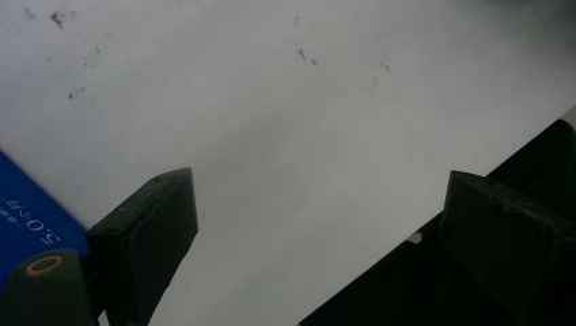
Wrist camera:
what depth is point (192, 56) at
[A] 8.7 centimetres [B] 4.1 centimetres [C] 18.4 centimetres [D] 39.0 centimetres
Answer:
C
Tell me the distance from the viewpoint to point (147, 136).
[A] 35.0 centimetres [B] 18.7 centimetres
Answer:
B
Work out how far point (121, 46) is from the camera's viewpoint.
[A] 10.8 centimetres [B] 17.6 centimetres [C] 6.6 centimetres [D] 4.0 centimetres
Answer:
B
Figure out whether point (148, 102) or point (424, 97) is nearer the camera.
[A] point (148, 102) [B] point (424, 97)
Answer:
A
Let me know the depth of point (303, 163).
[A] 12.5 centimetres [B] 20.9 centimetres [C] 7.5 centimetres [D] 4.5 centimetres
Answer:
B
Checking: how far is point (40, 109) from my camera right now?
[A] 10.1 centimetres [B] 17.4 centimetres
Answer:
B
